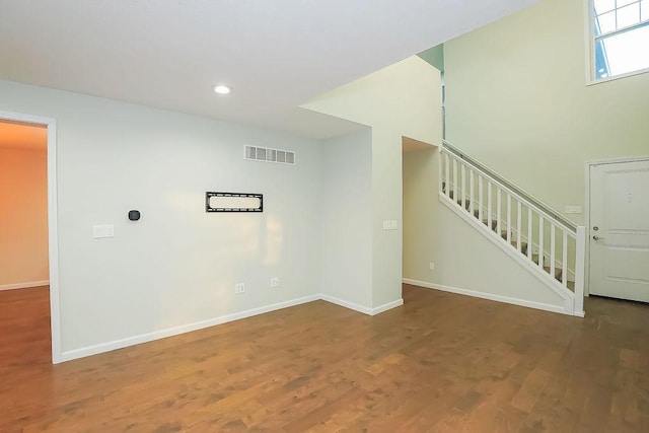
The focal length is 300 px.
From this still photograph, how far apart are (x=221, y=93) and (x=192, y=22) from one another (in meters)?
1.10

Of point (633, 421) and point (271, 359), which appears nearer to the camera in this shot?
point (633, 421)

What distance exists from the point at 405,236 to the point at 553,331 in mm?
2706

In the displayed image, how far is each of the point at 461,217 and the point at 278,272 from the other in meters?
3.04

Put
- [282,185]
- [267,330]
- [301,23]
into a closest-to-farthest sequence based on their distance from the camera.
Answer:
[301,23], [267,330], [282,185]

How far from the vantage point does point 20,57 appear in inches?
83.7

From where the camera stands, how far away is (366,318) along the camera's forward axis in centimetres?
379

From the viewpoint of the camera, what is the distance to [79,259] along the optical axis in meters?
2.79

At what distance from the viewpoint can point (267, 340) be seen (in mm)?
3154

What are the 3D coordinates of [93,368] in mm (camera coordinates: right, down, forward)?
(-1993, 1314, 2590)

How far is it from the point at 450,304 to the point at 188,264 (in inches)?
140

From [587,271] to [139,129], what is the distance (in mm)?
6566

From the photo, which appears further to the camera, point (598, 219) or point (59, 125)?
point (598, 219)

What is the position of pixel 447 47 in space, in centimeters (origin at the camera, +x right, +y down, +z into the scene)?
(260, -358, 633)

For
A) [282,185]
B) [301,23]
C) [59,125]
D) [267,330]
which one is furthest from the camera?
[282,185]

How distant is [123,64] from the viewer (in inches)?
88.7

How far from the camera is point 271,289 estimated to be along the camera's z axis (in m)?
4.10

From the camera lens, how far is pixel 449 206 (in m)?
4.99

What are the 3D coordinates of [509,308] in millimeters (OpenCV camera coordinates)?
(2534, 1263, 4105)

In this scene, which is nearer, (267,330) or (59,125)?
(59,125)

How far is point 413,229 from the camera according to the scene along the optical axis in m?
5.54

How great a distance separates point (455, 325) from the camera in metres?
3.57

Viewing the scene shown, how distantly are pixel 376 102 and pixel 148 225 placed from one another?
3.10m
